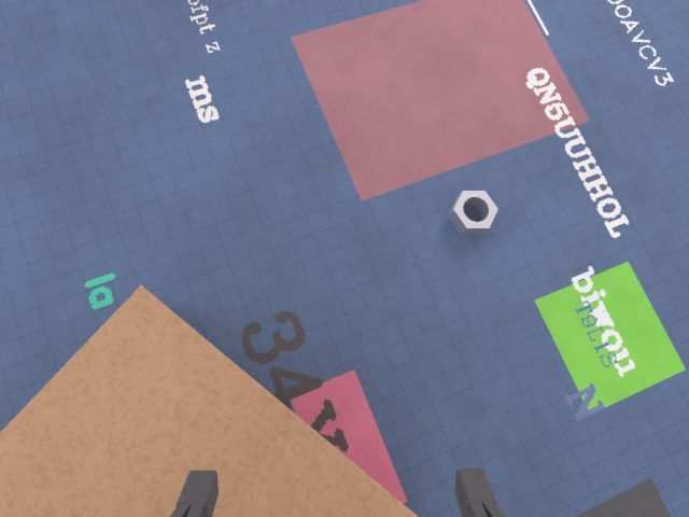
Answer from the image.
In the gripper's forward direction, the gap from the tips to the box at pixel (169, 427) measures 3 cm.
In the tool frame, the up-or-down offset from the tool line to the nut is 6 cm up.
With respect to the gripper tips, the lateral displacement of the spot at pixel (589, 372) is 12 cm right.
